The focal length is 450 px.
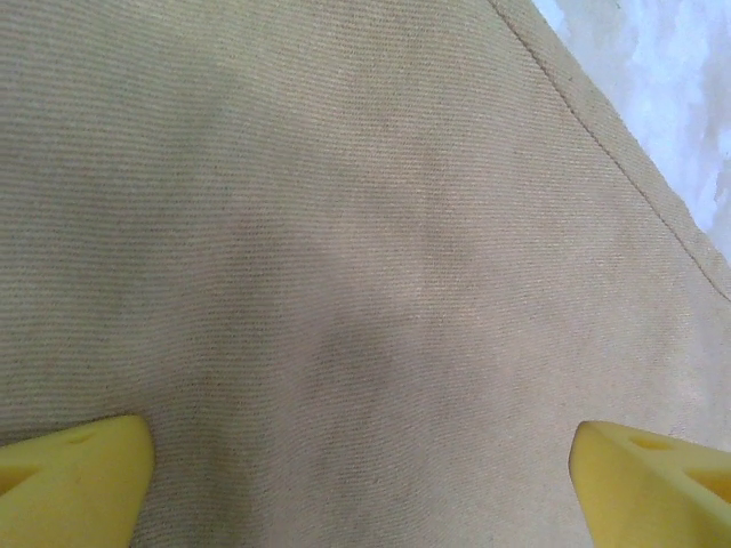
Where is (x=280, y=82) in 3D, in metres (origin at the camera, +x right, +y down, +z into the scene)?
(-0.018, -0.045, 0.103)

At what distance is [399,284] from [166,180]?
64 mm

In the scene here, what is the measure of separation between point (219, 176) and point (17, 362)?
0.053 metres

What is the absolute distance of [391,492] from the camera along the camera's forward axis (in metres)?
0.129

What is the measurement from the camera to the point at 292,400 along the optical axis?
0.111 m

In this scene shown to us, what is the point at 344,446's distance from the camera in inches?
4.71

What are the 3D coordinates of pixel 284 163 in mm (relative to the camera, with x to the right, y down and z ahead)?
(-17, -27, 105)

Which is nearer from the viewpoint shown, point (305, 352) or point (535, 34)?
point (305, 352)

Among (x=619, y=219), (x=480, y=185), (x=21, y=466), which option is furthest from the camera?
(x=619, y=219)

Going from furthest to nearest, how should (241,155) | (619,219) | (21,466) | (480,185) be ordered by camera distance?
(619,219) → (480,185) → (241,155) → (21,466)

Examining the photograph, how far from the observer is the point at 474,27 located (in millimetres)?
128

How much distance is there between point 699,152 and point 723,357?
104mm

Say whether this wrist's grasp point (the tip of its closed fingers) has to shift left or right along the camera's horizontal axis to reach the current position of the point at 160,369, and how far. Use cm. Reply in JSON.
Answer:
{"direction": "left", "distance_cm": 4.3}

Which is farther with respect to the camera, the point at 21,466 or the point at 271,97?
the point at 271,97

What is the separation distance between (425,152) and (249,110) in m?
0.049

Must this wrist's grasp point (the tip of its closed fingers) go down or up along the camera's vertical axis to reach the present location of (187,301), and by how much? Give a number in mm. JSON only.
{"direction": "up", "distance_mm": 29}

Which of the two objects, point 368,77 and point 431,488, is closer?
point 368,77

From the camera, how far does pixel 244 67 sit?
9.9cm

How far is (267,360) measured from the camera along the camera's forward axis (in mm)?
107

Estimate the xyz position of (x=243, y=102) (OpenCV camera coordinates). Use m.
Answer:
(-0.025, -0.039, 0.099)

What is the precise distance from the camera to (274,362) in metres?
0.108

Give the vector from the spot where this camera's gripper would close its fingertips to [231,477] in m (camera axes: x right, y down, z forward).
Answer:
(-0.031, 0.013, 0.012)

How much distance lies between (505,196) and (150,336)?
0.107 m

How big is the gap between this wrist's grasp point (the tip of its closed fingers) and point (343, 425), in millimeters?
26

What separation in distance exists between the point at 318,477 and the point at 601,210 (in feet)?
0.439

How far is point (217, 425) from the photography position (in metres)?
0.103

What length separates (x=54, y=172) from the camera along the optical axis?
0.084 meters
